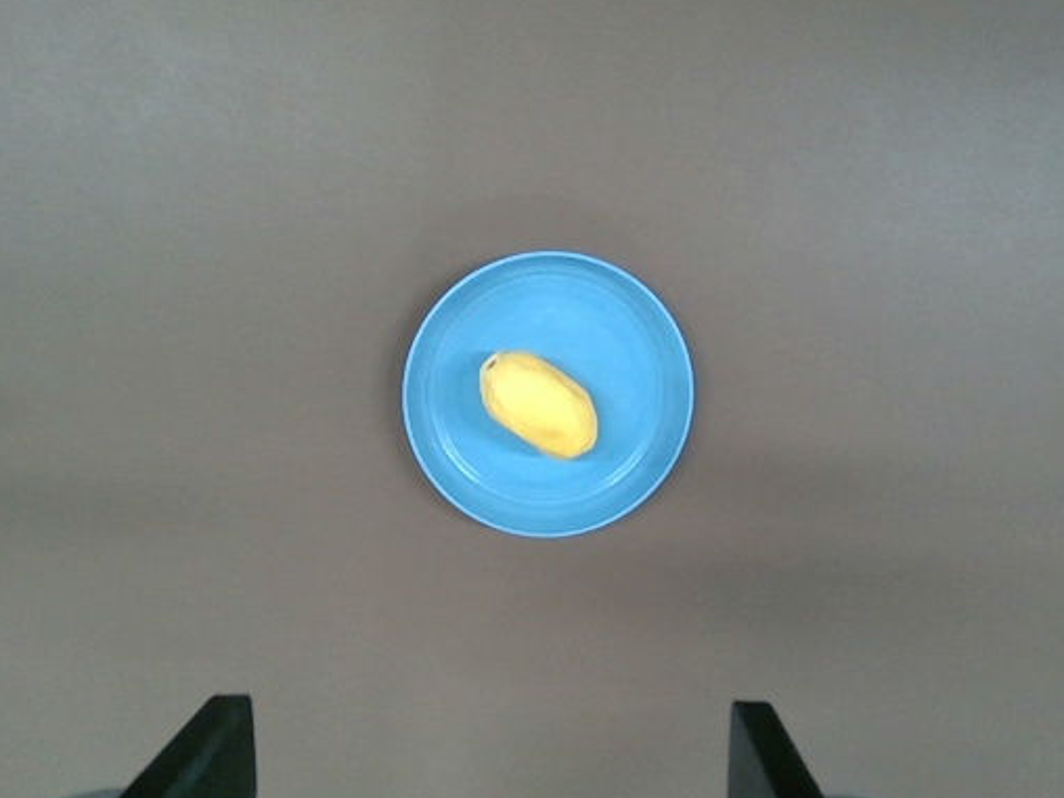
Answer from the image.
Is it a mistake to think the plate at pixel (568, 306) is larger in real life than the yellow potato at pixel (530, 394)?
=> No.
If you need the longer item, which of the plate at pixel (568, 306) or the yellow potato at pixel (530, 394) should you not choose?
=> The yellow potato.
